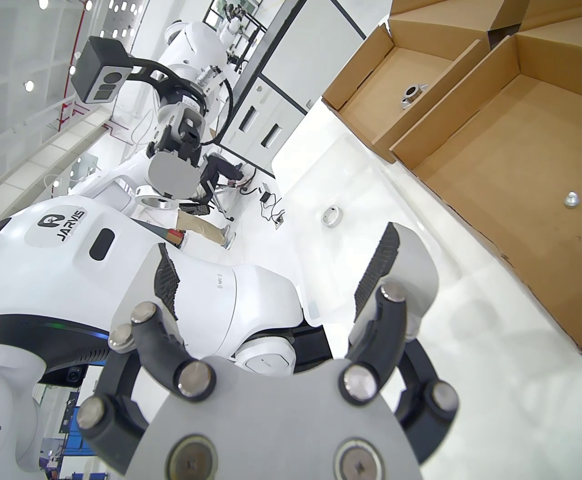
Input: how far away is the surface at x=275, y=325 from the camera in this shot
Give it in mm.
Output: Around 498 mm.
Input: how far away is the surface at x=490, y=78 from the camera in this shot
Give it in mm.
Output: Around 273 mm.
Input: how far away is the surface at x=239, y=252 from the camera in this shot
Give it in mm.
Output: Around 2524 mm.
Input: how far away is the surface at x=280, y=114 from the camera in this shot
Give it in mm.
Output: Around 967 mm.
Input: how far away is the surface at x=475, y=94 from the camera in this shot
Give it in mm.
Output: Around 287 mm.
